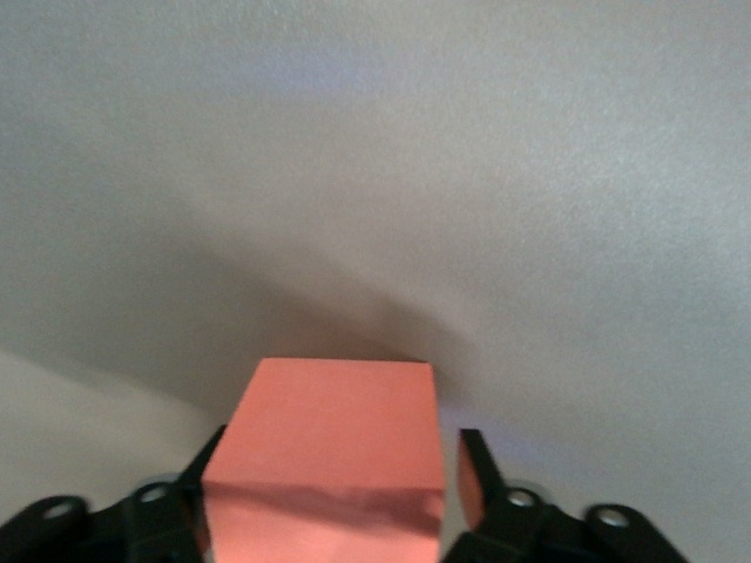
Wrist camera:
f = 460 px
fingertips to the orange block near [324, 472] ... 57 mm
